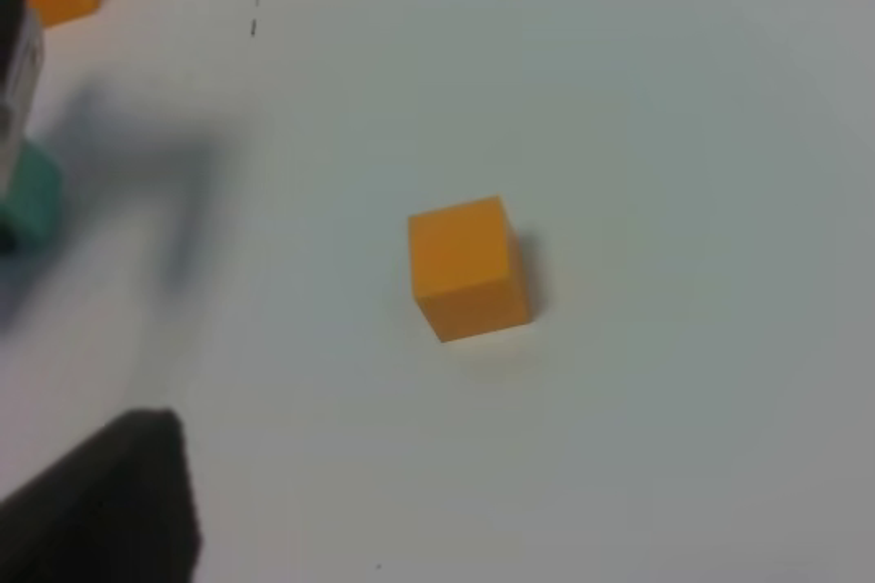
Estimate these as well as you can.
From the viewpoint of someone looking back toward the camera, is the teal cube located at (30, 211) left of the orange cube located at (466, 268)? Answer: No.
Which way would a fan aimed from the teal cube located at (30, 211) at the orange cube located at (466, 268) push the air, right or left as seen by the camera? Answer: Right.
